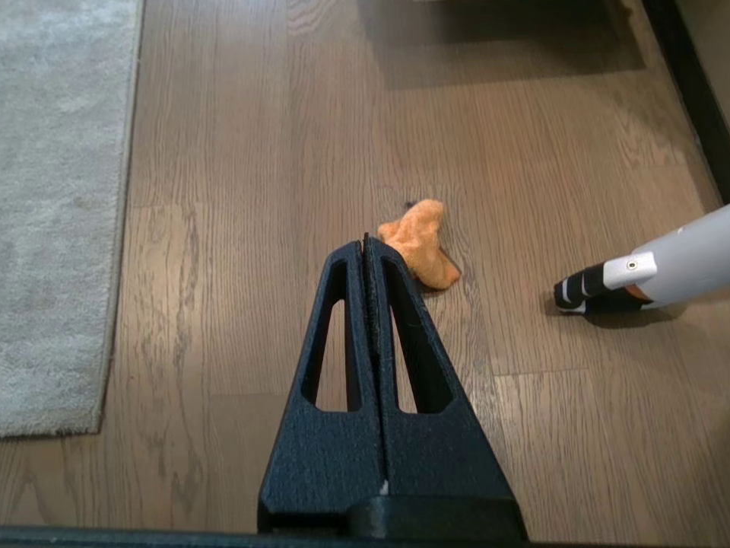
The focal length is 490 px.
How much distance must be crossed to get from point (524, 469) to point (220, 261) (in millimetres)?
494

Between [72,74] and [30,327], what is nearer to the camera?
[30,327]

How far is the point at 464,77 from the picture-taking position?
2.769ft

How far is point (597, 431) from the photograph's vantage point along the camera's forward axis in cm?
64.7

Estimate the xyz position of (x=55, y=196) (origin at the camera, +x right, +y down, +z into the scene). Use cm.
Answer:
(-48.7, -12.2, 71.8)

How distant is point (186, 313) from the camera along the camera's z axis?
67.1 cm

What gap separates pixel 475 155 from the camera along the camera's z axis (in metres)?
0.788

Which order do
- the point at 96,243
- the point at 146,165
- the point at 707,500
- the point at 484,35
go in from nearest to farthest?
1. the point at 707,500
2. the point at 96,243
3. the point at 146,165
4. the point at 484,35

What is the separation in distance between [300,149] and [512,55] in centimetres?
41.2

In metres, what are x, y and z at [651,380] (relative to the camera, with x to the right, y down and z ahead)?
(0.375, 0.141, 0.675)

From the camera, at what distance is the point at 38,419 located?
1.953 feet

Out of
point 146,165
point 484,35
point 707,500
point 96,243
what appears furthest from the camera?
point 484,35

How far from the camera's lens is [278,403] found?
25.00 inches

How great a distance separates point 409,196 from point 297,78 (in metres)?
0.292

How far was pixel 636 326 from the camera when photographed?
27.69 inches

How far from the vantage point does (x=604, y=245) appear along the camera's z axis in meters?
0.749

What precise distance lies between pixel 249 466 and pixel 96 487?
19.7 cm

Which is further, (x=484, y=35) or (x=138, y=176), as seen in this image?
(x=484, y=35)

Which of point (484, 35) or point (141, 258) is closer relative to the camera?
point (141, 258)

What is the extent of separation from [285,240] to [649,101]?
65.4 cm

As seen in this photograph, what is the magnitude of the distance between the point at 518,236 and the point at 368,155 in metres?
0.260

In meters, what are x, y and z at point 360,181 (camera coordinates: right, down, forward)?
(-0.013, -0.144, 0.758)

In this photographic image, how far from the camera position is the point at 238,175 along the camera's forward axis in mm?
753
